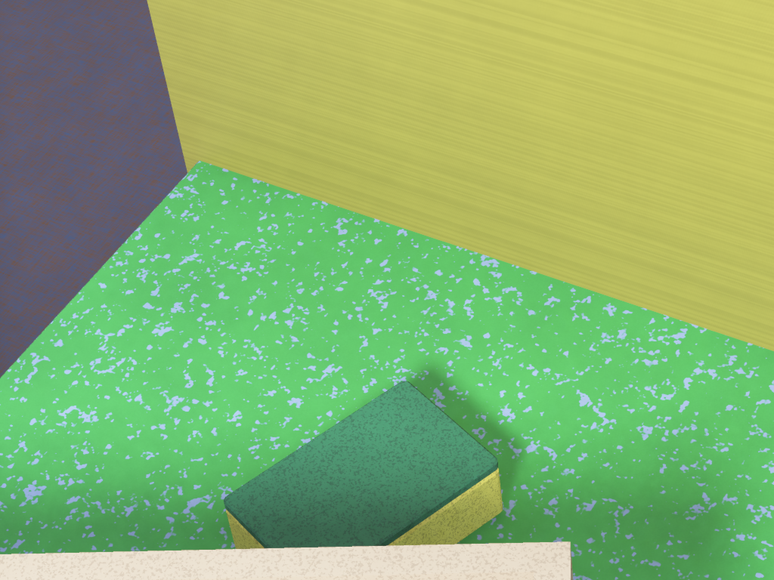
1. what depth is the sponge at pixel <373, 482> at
100.8 centimetres
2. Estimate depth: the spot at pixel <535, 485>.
104.7 centimetres
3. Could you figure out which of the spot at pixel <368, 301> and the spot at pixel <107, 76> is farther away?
the spot at pixel <107, 76>
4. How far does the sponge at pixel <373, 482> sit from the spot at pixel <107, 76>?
149.6 centimetres
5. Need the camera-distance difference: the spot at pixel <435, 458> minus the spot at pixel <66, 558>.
19.1 centimetres
